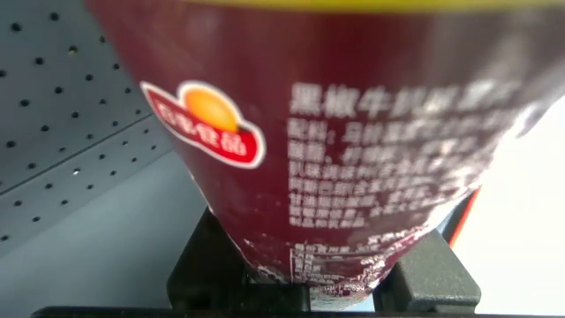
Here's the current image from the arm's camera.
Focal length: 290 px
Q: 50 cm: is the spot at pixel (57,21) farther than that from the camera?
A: Nope.
